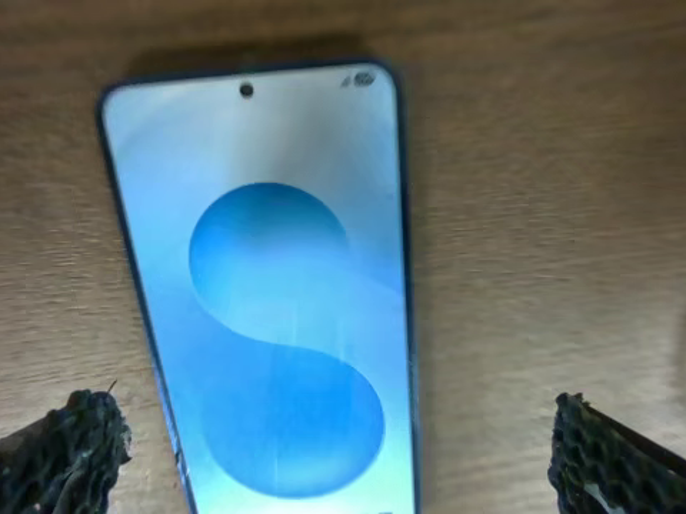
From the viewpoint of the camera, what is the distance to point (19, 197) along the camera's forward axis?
0.126 meters

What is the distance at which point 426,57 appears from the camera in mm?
119

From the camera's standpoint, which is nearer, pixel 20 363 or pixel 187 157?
pixel 187 157

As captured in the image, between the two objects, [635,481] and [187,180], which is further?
[187,180]

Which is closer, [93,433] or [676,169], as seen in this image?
[93,433]

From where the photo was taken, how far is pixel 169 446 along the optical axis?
0.498 ft

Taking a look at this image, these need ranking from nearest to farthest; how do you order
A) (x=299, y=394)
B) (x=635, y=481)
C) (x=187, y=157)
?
(x=635, y=481) → (x=187, y=157) → (x=299, y=394)

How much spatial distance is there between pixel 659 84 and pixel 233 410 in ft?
0.498

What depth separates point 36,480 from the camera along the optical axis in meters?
0.069

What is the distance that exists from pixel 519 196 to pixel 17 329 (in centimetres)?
15.2

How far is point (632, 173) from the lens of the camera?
131 mm

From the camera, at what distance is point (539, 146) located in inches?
5.02

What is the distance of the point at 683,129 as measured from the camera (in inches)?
5.02

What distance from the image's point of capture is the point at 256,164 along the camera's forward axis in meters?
0.118

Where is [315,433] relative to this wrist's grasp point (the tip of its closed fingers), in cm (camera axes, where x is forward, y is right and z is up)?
(4.8, -0.8, -2.1)

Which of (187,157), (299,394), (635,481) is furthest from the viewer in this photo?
(299,394)

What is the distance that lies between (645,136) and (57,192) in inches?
6.40

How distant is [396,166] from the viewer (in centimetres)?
11.9

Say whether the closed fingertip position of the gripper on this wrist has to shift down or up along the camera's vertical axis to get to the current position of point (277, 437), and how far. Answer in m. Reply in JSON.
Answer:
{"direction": "down", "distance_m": 0.022}

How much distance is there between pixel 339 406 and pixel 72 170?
0.100m

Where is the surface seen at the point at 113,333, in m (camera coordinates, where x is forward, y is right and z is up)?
(0.139, -0.069, -0.023)

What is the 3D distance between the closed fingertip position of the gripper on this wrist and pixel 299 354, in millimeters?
42

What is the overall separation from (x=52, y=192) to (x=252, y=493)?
10.9cm

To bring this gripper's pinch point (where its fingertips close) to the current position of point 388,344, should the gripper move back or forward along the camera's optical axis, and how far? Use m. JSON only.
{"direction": "forward", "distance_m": 0.040}

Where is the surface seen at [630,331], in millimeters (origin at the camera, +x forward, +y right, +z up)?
(146, 92, -24)

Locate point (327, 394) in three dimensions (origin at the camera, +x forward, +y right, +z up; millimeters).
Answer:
(139, -4, -41)

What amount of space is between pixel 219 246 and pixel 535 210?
89 millimetres
